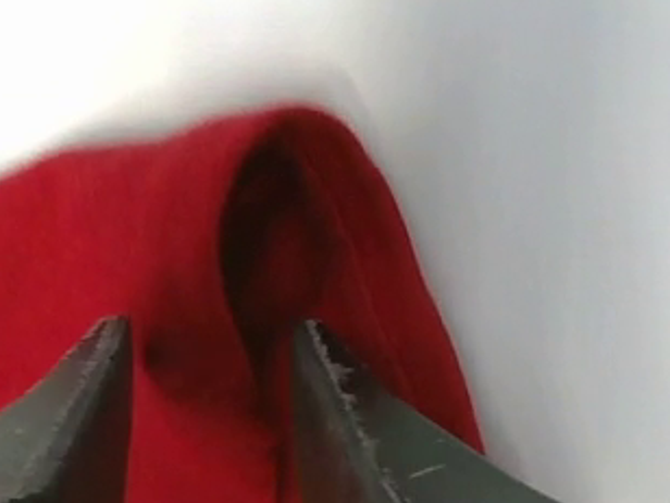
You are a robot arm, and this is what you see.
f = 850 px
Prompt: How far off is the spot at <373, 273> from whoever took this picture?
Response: about 151mm

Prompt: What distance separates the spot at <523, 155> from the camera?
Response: about 151mm

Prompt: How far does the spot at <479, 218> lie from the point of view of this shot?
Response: about 153mm

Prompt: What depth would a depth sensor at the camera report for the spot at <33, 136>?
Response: about 192mm

